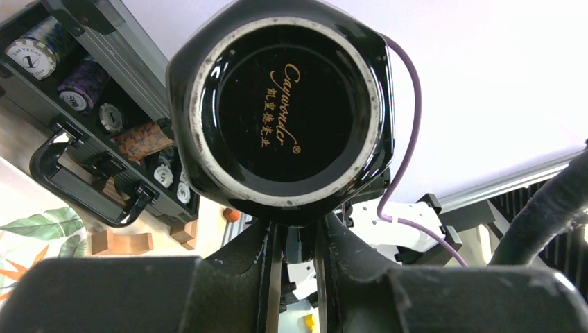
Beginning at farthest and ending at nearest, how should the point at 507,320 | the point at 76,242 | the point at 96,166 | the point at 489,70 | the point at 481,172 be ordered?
1. the point at 481,172
2. the point at 489,70
3. the point at 96,166
4. the point at 76,242
5. the point at 507,320

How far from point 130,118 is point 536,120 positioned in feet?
2.920

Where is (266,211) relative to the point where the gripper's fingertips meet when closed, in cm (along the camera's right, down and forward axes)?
(-1.0, -0.5, -5.6)

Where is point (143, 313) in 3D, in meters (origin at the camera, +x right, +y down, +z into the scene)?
(-0.016, 0.015, 0.031)

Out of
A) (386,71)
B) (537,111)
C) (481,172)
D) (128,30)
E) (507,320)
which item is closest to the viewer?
(507,320)

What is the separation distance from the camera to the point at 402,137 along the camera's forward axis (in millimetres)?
750

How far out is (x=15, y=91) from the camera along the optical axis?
303mm

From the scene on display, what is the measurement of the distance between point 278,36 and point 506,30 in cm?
72.8

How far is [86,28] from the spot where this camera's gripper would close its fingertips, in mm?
296

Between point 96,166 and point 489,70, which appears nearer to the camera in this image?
point 96,166

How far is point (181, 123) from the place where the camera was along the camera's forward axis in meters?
0.087

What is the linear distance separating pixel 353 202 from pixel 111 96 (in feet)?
1.159

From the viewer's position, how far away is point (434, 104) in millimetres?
708

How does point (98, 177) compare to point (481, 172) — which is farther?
point (481, 172)

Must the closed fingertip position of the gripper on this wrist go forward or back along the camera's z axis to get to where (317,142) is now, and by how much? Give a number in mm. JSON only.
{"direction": "back", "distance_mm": 53}

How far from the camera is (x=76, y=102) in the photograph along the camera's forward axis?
0.350 metres

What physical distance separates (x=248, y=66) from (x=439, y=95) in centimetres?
70.9

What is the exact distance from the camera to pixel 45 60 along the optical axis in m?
0.324

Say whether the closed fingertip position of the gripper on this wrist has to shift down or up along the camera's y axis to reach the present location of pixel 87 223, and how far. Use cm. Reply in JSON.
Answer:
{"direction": "down", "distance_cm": 5.1}

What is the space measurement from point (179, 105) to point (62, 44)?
14.89 inches

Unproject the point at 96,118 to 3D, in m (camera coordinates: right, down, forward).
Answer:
(-0.255, -0.060, 0.372)

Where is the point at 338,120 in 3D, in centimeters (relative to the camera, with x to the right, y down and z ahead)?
(1.2, -1.4, 9.4)

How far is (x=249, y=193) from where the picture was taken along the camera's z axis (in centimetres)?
9.0

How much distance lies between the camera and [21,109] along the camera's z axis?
31.7cm

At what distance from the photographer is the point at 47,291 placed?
0.104 ft

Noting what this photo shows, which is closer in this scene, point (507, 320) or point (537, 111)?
point (507, 320)

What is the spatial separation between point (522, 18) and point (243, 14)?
0.742 m
